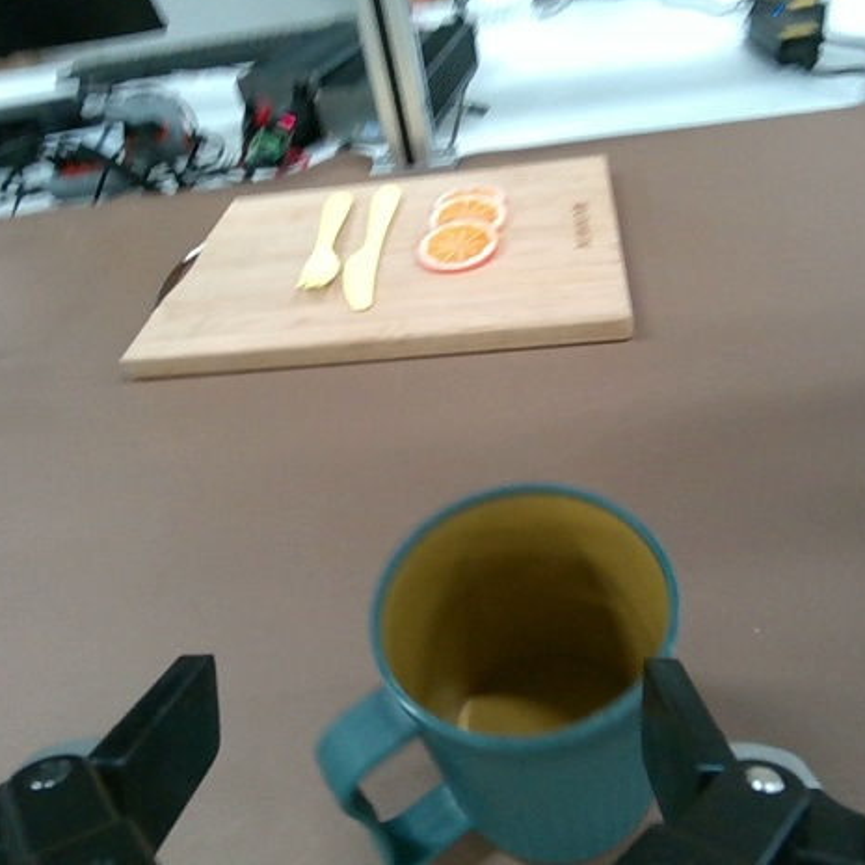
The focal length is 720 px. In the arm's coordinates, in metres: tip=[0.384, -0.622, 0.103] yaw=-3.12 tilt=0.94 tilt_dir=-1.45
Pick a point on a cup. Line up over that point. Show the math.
Cup: at (525, 661)
Spot straight below the gripper: (445, 740)
Gap right in the picture ≈ 0.016 m
Gap up in the picture ≈ 0.063 m
Picture right, in the arm's axes = (cos(yaw), sin(yaw)) = (cos(-3.12), sin(-3.12)) = (-1.000, -0.022)
Picture up, in the arm's axes = (-sin(yaw), cos(yaw)) = (0.022, -1.000)
Move = gap right * picture right + gap up * picture up = 0.016 * (-1.000, -0.022) + 0.063 * (0.022, -1.000) = (-0.015, -0.063) m
Target = tip + move = (0.384, -0.622) + (-0.015, -0.063) = (0.369, -0.685) m
Length of the move = sqrt((-0.015)^2 + (-0.063)^2) = 0.065 m
Lined up to begin with (within 0.02 m)? 0.065 >= 0.02, so no
